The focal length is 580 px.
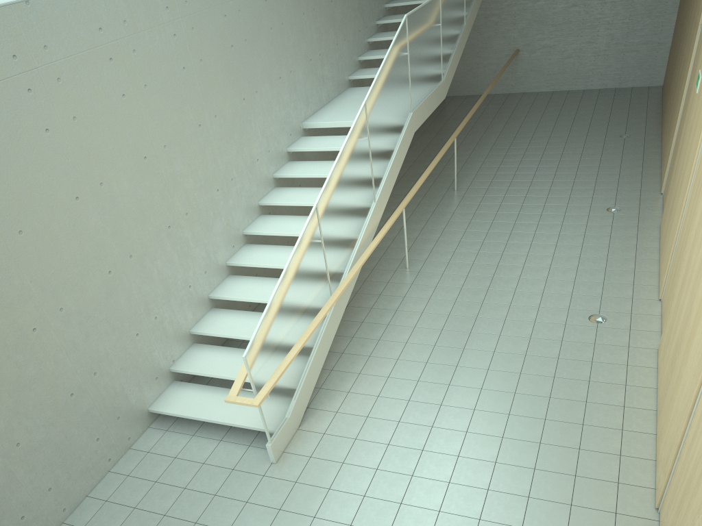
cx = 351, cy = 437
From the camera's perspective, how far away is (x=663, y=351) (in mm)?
5384

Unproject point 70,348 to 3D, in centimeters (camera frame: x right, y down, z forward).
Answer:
(-237, -75, 492)

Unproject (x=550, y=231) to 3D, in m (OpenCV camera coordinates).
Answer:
(2.75, -2.83, 8.03)

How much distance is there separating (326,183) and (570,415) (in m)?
3.11

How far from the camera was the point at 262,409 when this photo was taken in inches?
197

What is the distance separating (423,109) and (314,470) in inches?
213

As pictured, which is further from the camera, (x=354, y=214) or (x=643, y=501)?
(x=354, y=214)

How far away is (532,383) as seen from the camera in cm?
569

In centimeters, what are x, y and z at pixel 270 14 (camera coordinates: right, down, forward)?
(-94, -497, 683)

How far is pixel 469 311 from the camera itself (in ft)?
22.3

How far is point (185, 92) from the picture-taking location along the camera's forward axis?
5.72 m

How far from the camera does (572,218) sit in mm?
8254

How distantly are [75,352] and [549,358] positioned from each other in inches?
177

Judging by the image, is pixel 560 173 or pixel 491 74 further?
pixel 491 74

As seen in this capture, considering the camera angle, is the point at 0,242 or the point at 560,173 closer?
the point at 0,242

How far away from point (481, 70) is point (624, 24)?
298 centimetres

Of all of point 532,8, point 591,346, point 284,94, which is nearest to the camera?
point 591,346

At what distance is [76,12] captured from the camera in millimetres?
4480

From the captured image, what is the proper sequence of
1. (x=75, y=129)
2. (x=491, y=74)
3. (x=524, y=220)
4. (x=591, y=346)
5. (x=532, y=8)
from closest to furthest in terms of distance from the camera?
(x=75, y=129) < (x=591, y=346) < (x=524, y=220) < (x=532, y=8) < (x=491, y=74)

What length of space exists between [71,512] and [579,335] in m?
5.32

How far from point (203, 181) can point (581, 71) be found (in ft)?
34.8

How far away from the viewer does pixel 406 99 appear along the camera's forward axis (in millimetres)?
7105

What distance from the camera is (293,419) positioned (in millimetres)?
5521
